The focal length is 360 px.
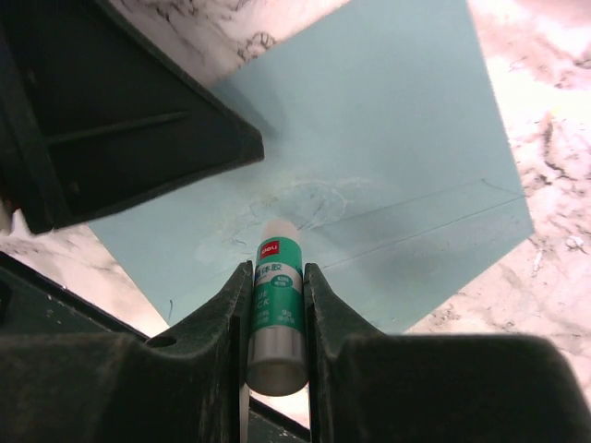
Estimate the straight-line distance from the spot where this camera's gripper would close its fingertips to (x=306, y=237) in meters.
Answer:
0.05

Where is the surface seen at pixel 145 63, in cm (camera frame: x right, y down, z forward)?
(-4.7, -5.0, 11.1)

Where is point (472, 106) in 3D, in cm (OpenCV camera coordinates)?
(7.5, -5.1, 15.5)

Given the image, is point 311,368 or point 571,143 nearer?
point 311,368

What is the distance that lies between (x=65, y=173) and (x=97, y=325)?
18.6cm

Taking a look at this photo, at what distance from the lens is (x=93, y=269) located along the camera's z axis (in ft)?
0.75

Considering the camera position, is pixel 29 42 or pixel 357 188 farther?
pixel 357 188

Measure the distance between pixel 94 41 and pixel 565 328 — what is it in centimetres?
25.4

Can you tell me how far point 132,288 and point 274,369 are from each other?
0.529 feet

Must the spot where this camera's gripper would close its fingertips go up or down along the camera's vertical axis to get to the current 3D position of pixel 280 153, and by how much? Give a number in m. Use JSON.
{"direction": "up", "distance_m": 0.054}

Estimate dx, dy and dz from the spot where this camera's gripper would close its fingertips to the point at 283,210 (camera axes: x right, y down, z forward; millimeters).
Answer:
(-2, -26, 41)

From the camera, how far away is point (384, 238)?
190mm

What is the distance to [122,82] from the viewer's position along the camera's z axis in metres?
0.11

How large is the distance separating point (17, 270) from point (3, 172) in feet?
0.66

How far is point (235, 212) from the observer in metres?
0.20

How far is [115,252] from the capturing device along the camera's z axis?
22.0 cm

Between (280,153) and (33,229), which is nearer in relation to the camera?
(33,229)

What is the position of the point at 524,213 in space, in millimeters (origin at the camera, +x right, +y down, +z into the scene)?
(109, -5, 173)

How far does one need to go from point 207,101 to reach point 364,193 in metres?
0.09

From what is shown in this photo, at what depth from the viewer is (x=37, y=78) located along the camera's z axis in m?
0.10

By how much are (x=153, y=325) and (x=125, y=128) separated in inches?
6.77

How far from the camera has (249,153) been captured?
144 millimetres

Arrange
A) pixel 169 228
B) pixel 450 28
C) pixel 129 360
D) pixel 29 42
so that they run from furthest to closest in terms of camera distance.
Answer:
pixel 169 228 > pixel 450 28 > pixel 29 42 > pixel 129 360

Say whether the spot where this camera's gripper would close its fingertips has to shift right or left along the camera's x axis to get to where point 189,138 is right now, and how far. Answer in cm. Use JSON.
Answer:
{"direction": "left", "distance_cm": 3.2}

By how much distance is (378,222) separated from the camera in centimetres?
18.6

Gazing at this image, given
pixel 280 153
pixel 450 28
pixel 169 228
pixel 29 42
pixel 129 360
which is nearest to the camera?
pixel 129 360

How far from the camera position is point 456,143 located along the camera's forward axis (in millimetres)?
163
